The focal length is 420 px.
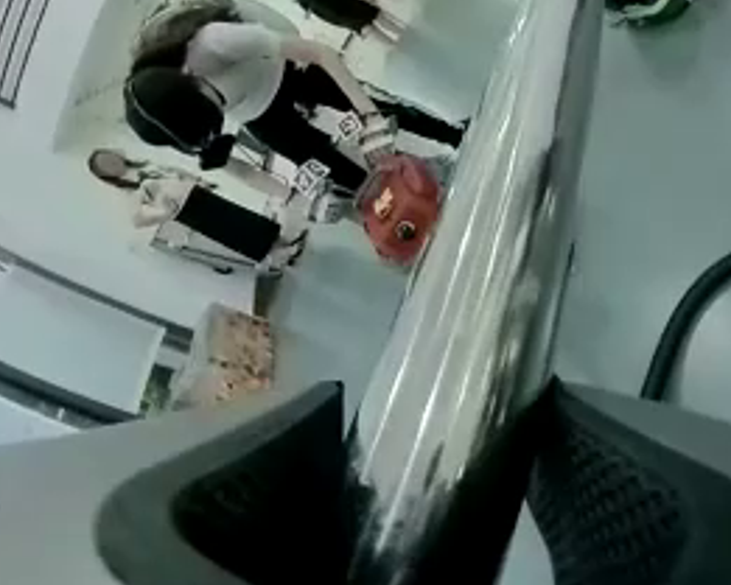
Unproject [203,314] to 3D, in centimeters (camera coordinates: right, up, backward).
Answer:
(-119.1, -18.9, -316.4)

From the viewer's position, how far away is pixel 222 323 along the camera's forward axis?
3008mm

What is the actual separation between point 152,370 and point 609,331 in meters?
3.04

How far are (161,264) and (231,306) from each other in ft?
2.14

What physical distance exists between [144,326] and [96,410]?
907 mm

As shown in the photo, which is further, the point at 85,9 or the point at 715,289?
the point at 85,9

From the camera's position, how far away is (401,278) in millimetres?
1763

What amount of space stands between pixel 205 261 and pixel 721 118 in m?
3.65

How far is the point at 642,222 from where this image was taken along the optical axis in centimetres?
80.2

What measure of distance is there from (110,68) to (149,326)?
9.399 ft

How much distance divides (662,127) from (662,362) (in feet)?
1.79

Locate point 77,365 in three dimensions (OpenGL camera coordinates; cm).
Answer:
(-188.7, -54.6, -266.8)

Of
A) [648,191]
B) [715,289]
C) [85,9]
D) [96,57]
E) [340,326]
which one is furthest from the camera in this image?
[96,57]

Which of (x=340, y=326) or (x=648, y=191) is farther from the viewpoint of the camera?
(x=340, y=326)

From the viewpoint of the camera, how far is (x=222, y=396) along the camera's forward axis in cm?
284.2

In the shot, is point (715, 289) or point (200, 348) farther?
point (200, 348)

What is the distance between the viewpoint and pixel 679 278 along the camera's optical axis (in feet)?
2.30

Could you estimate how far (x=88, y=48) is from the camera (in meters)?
3.07

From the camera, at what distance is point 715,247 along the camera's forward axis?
0.64 meters

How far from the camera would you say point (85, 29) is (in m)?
2.87

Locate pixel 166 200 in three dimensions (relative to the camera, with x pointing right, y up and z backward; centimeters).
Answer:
(-145.9, 61.5, -297.7)

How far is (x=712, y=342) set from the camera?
0.61 metres

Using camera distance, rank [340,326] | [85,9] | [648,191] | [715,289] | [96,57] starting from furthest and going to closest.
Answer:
[96,57], [85,9], [340,326], [648,191], [715,289]
